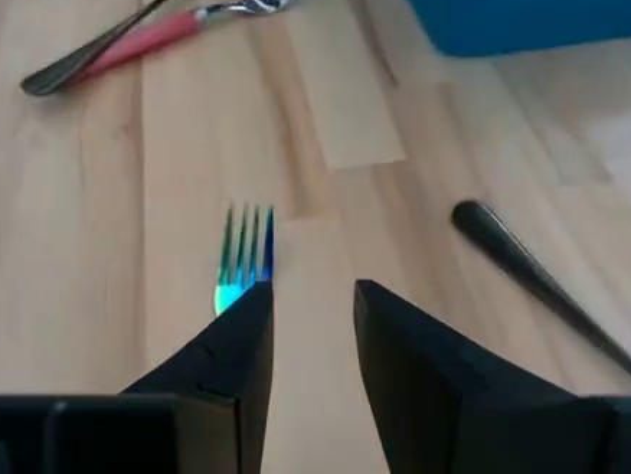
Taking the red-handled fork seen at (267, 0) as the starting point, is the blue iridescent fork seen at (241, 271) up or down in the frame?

Down

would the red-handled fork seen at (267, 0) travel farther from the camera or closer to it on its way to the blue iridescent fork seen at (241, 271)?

Closer

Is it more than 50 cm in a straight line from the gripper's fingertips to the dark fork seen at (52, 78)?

No

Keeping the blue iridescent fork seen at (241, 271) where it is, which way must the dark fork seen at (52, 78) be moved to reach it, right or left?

Right

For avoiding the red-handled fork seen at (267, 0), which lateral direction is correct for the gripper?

Right

